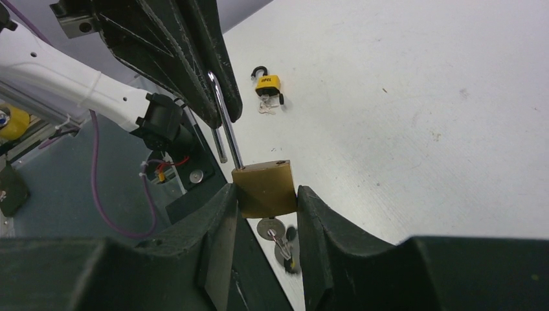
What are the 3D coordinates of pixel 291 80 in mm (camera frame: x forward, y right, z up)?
(598, 41, 159)

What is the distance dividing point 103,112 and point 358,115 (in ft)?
1.42

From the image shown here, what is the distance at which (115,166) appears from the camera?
64.3cm

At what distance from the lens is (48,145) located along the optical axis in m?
0.72

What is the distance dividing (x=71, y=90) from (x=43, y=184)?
43.5cm

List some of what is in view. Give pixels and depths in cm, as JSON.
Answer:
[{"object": "key", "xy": [272, 228], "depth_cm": 15.8}, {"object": "shackle", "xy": [223, 113], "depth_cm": 13.6}]

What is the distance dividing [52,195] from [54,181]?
3.8 cm

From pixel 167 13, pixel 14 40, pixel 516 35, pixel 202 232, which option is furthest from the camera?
pixel 516 35

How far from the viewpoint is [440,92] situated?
0.49 meters

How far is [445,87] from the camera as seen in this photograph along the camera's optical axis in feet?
1.63

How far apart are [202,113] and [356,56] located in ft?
1.69

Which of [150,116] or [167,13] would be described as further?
[150,116]

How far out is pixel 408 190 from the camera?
0.45m

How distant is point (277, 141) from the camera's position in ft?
1.81

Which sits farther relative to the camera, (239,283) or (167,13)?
(239,283)

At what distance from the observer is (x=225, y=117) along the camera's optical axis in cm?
13.8

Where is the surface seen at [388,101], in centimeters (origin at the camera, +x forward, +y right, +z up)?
(51.7, 21.3, 9.9)

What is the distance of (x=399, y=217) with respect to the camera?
1.433ft
